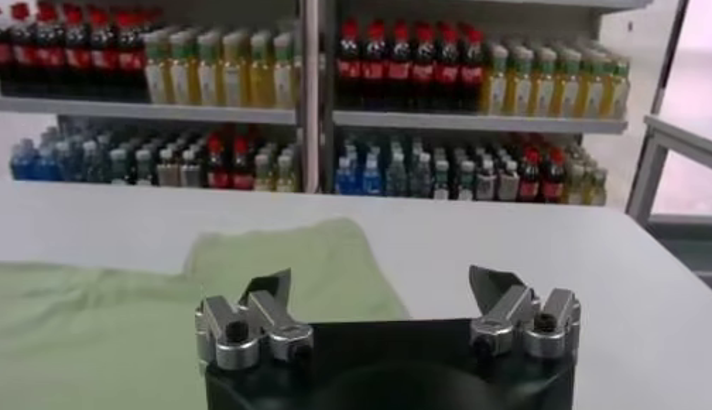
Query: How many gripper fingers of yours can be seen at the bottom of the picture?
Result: Two
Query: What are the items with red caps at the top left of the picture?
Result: Bottles of dark drink
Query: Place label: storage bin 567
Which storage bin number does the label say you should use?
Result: The label says to use storage bin 567.
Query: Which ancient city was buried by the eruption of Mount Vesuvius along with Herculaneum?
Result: Pompeii
Query: Any idea how far point [681, 318] is from the spot at pixel [106, 327]?
Result: 0.47 meters.
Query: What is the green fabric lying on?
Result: A white table
Query: i need the depth for point [339, 61]
Result: 1.30 meters.
Query: So how far away from us is point [681, 318] in this picture?
Result: 0.37 meters.
Query: Is the camera more than 0.5 meters away from the spot at pixel [106, 327]? Write 1 for yes and 0 for no.
Result: 0
